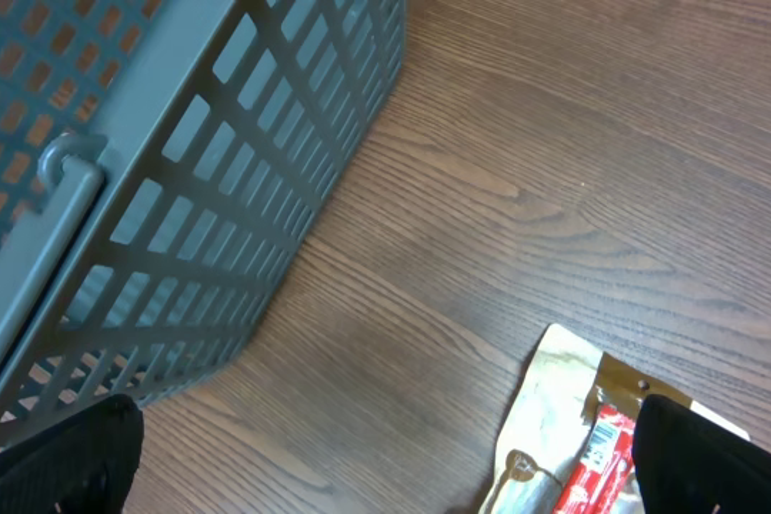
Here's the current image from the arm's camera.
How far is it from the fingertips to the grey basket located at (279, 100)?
17.4 centimeters

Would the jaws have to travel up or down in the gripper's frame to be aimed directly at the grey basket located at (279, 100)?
up

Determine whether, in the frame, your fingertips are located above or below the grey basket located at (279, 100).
below

